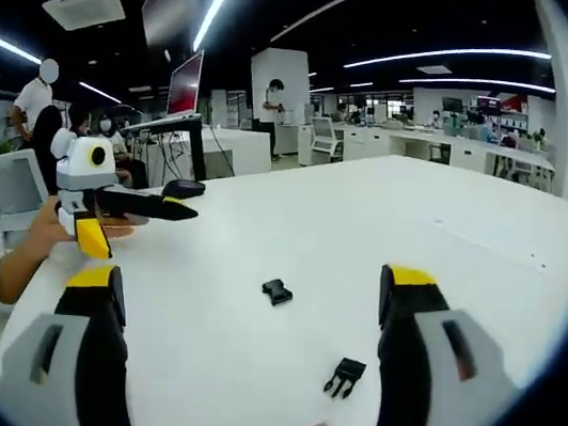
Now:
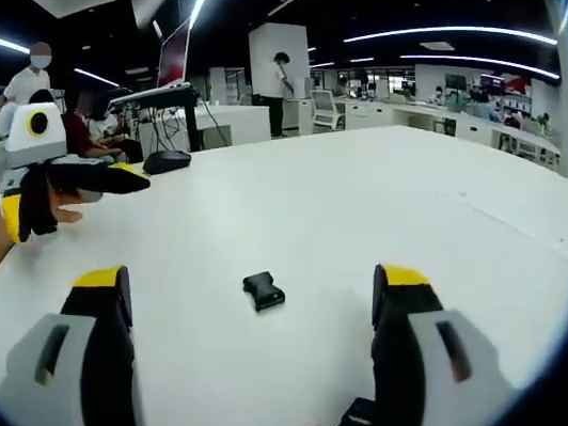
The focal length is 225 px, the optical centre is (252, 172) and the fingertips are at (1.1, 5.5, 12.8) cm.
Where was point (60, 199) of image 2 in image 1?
[105, 220]
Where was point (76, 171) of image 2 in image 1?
[127, 199]
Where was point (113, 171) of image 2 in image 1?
[166, 203]
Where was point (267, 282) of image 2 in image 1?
[278, 285]
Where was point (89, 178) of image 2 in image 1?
[141, 206]
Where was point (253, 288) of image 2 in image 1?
[269, 290]
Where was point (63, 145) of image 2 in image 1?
[114, 176]
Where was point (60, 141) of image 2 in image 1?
[112, 172]
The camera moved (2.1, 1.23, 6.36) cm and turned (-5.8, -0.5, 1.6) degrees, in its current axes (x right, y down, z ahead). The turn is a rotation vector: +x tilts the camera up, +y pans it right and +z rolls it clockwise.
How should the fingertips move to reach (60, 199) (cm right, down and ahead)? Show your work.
Same point in image 1: (105, 220)
Lens distortion: too large to triangulate
Estimated depth: about 19.3 cm
Right of the camera: about -22.8 cm
Down from the camera: about 3.1 cm
Offset = (right, down, depth) - fingertips = (-22.8, 3.1, 19.3) - (1.1, 5.5, 12.8) = (-23.9, -2.4, 6.5) cm
Is that point where the fingertips would close? no
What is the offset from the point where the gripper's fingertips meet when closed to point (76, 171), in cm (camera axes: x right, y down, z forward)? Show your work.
Same point in image 1: (127, 199)
Lens distortion: too large to triangulate
Estimated depth: about 18.4 cm
Right of the camera: about -18.6 cm
Down from the camera: about -0.2 cm
Offset = (right, down, depth) - fingertips = (-18.6, -0.2, 18.4) - (1.1, 5.5, 12.8) = (-19.7, -5.7, 5.6) cm
Is that point where the fingertips would close? no
